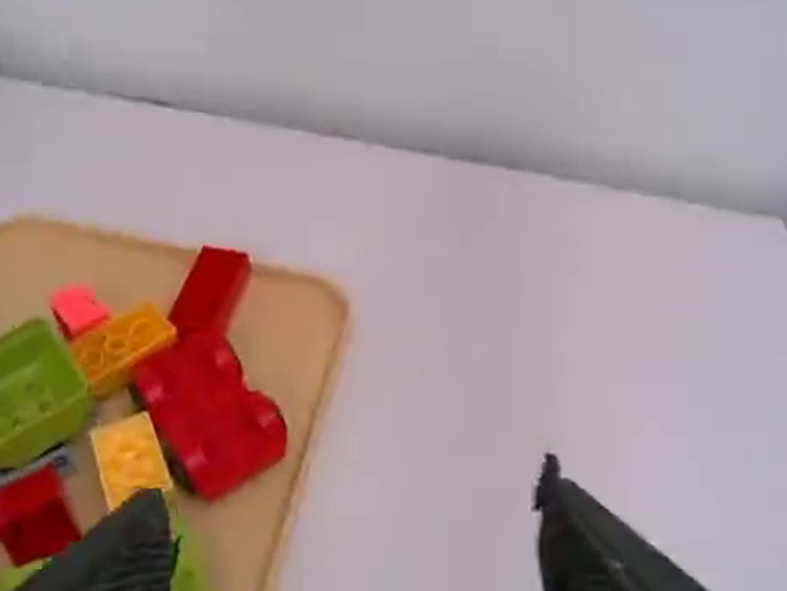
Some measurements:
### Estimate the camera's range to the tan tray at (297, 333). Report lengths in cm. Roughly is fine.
~42cm.

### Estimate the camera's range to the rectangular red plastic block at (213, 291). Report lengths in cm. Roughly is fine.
~42cm.

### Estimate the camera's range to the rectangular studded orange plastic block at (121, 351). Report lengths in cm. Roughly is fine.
~38cm.

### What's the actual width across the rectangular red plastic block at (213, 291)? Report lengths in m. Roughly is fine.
~0.04m.

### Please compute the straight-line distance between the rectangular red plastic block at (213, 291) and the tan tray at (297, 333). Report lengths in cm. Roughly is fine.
~6cm.

